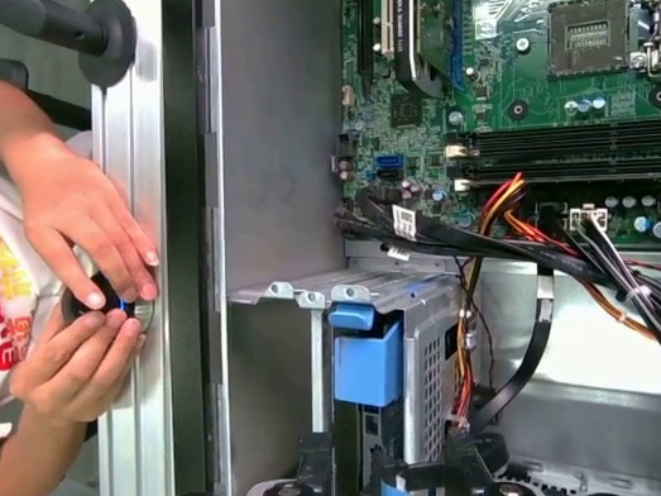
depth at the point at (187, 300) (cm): 21.7
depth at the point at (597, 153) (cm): 27.1
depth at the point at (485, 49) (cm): 30.0
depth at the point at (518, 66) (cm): 29.2
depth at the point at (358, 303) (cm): 19.8
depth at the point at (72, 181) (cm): 46.0
